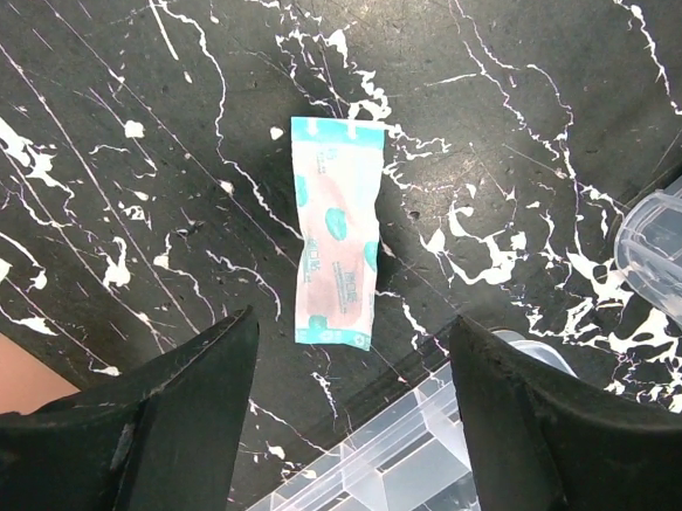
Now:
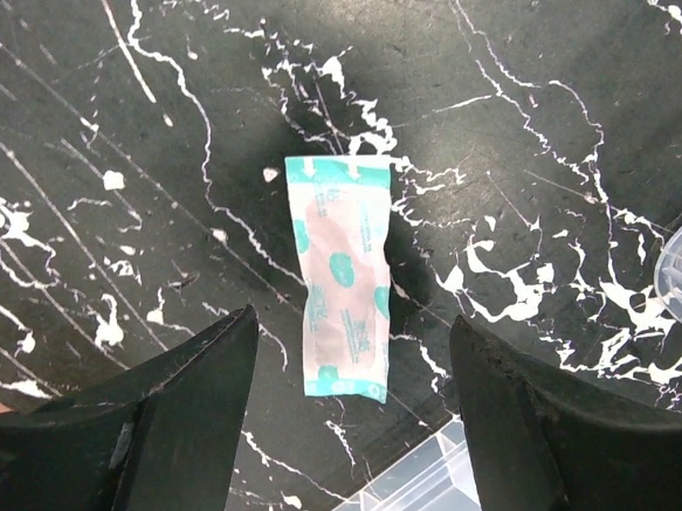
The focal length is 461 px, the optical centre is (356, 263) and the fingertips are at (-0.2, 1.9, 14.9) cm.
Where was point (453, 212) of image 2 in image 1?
[438, 178]
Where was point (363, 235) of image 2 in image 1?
[357, 193]
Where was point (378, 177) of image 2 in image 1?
[374, 138]
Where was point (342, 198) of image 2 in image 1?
[340, 157]
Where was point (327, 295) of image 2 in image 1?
[321, 247]
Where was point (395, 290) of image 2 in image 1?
[383, 248]
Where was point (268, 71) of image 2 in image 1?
[281, 39]
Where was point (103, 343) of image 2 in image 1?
[111, 284]
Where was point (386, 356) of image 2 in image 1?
[372, 307]
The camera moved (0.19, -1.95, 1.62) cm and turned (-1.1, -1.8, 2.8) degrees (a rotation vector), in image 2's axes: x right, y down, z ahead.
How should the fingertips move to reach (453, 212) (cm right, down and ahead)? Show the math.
Same point in image 1: (438, 178)
Lens distortion: small
With the camera's turn undone = (438, 178) rotated by (1.1, 1.8, -2.8) degrees = (449, 164)
Shift in y = 164 - 212 = -48 px
Pixels from centre = 164 - 263 = -99 px
Depth = (focal length * move down - pixels from centre * move ahead) / shift = (461 * (-1.95) - (-99) * 1.62) / (-48) = (-898.95 - (-160.38)) / (-48) = -738.57 / (-48) = 15.4 cm
Right of the camera = (x - centre x) * depth / focal length = (453 - 356) * 15.4 / 461 = 3.2 cm
Down from the camera = (y - centre y) * depth / focal length = (212 - 263) * 15.4 / 461 = -1.7 cm
Offset = (right, down, depth) - fingertips = (3.2, -1.7, 15.4) - (-0.2, 1.9, 14.9) = (3.4, -3.6, 0.5) cm
Would the fingertips close on that exact spot? no
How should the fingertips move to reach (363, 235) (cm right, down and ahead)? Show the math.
Same point in image 1: (357, 193)
Lens distortion: small
With the camera's turn undone = (357, 193) rotated by (1.1, 1.8, -2.8) degrees = (368, 184)
Shift in y = 184 - 235 = -51 px
Pixels from centre = 184 - 263 = -79 px
Depth = (focal length * move down - pixels from centre * move ahead) / shift = (461 * (-1.95) - (-79) * 1.62) / (-51) = (-898.95 - (-127.98)) / (-51) = -770.97 / (-51) = 15.1 cm
Right of the camera = (x - centre x) * depth / focal length = (363 - 356) * 15.1 / 461 = 0.2 cm
Down from the camera = (y - centre y) * depth / focal length = (235 - 263) * 15.1 / 461 = -0.9 cm
Offset = (right, down, depth) - fingertips = (0.2, -0.9, 15.1) - (-0.2, 1.9, 14.9) = (0.4, -2.8, 0.2) cm
Would the fingertips close on that exact spot? no
